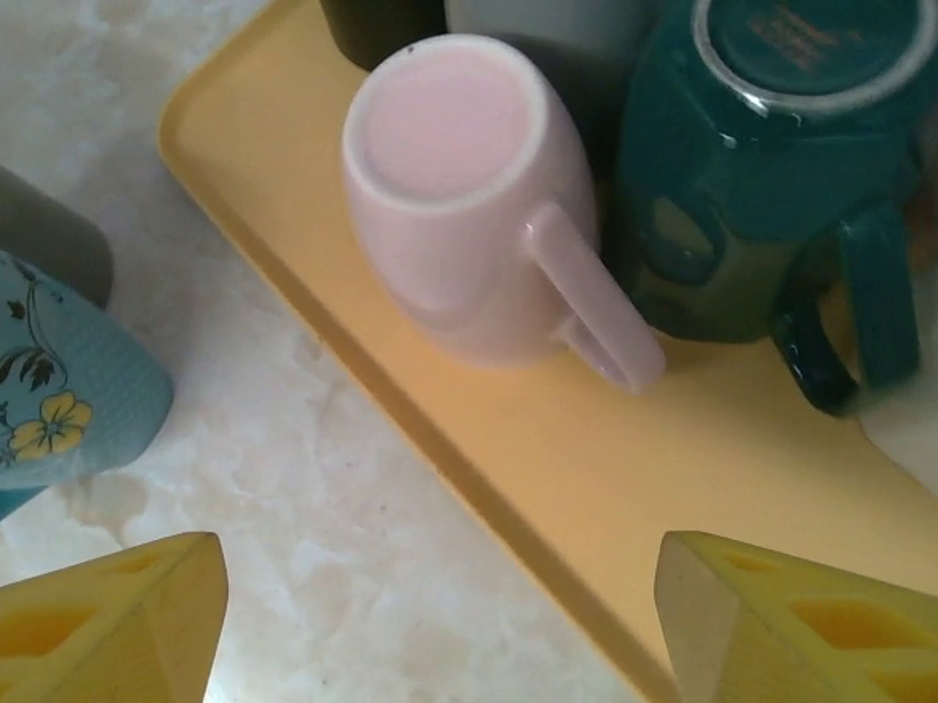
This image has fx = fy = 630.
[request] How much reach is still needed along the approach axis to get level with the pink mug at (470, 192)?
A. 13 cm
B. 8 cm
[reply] B. 8 cm
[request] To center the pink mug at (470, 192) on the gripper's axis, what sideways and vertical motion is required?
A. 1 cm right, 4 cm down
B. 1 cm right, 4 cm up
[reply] B. 1 cm right, 4 cm up
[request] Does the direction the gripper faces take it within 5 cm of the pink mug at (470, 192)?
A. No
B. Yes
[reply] B. Yes
